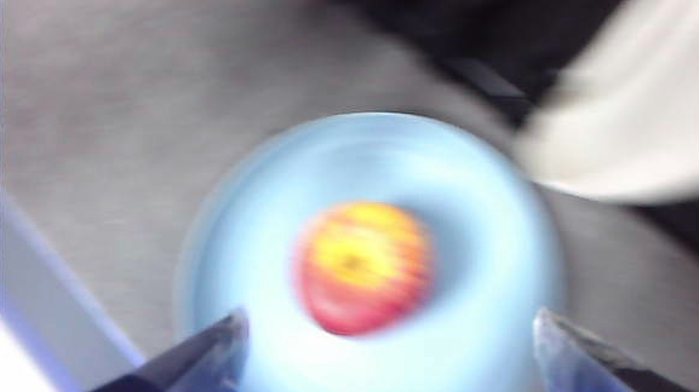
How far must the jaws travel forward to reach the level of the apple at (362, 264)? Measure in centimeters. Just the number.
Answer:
12.3
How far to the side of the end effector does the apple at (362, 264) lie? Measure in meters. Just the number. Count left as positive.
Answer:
+0.015
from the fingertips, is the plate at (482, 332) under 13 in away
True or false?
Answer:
true
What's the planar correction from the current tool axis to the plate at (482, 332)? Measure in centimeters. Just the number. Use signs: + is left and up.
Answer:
(-4.7, -9.3)
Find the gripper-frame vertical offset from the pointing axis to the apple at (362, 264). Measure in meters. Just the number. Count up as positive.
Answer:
-0.038
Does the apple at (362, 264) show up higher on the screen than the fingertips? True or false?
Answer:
true
